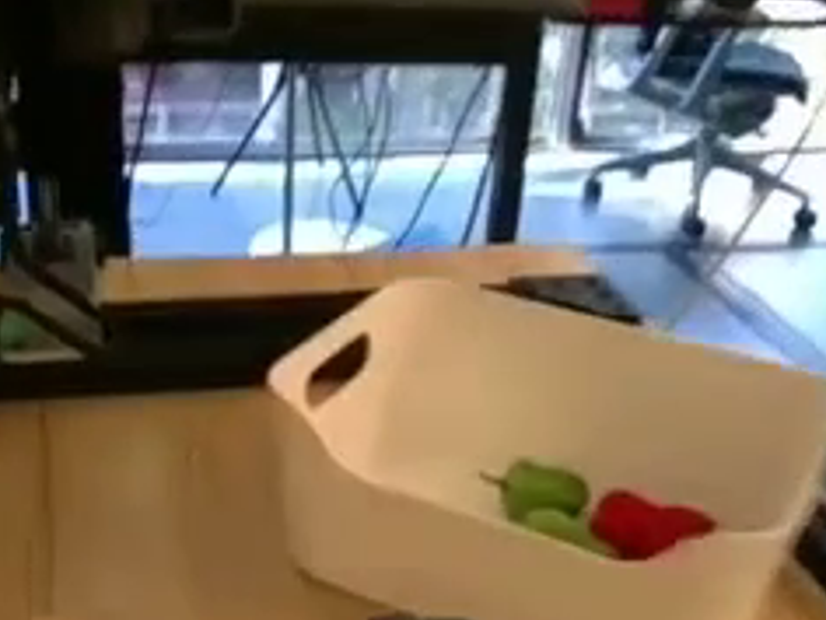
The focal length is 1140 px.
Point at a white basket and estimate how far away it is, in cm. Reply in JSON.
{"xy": [495, 380], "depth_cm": 50.8}
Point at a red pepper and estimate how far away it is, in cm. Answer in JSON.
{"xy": [642, 523], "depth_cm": 45.9}
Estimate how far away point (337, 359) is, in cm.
50.5
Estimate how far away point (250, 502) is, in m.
0.50
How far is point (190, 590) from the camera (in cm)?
44.4
